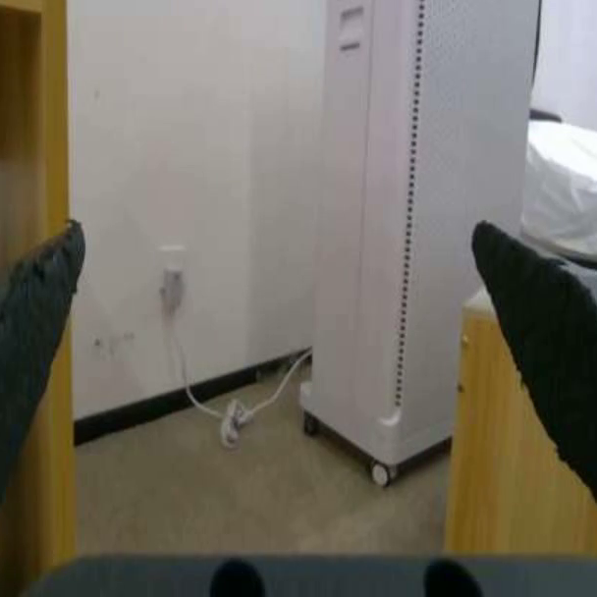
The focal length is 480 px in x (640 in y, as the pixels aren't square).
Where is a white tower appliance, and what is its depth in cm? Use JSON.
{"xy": [418, 174], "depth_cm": 108.4}
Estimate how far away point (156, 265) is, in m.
1.42
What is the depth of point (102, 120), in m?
1.28
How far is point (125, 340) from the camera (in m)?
1.38
